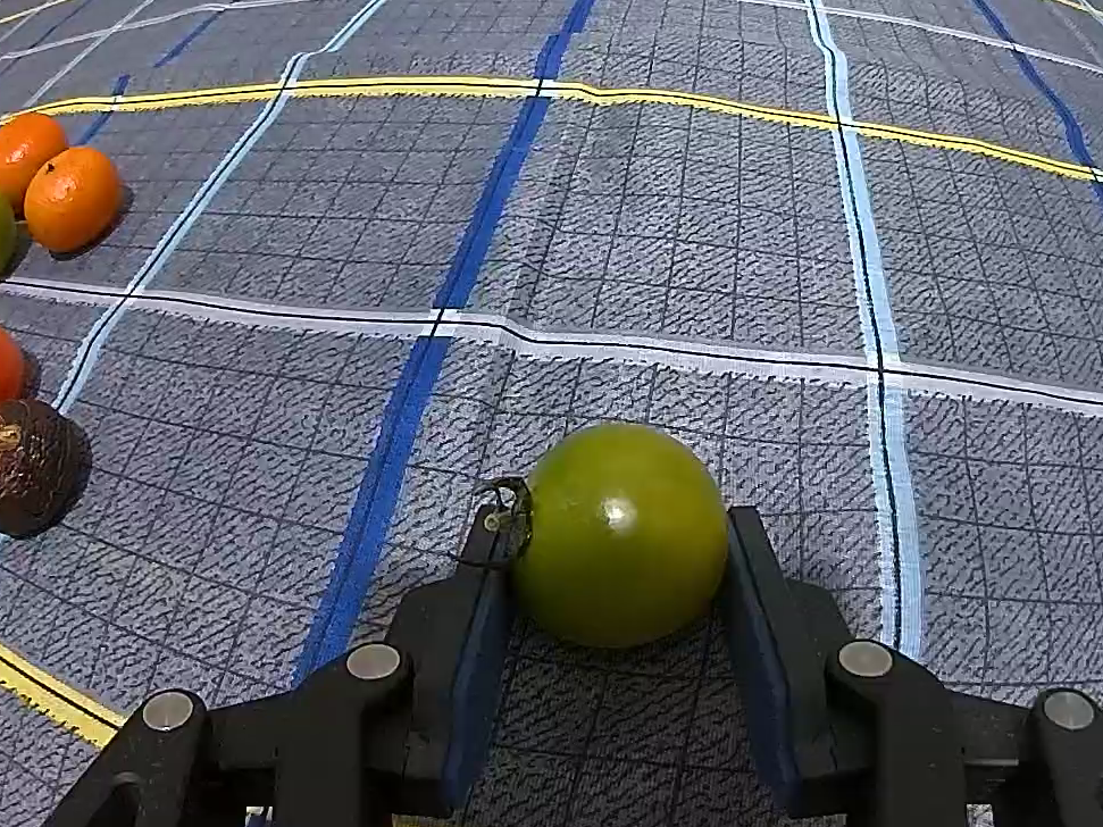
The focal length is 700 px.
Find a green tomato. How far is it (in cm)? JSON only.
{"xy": [621, 561], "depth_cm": 9.6}
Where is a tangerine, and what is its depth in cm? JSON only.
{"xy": [73, 197], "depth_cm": 17.3}
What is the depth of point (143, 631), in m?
0.111
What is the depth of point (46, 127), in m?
0.195
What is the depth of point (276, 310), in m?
0.166
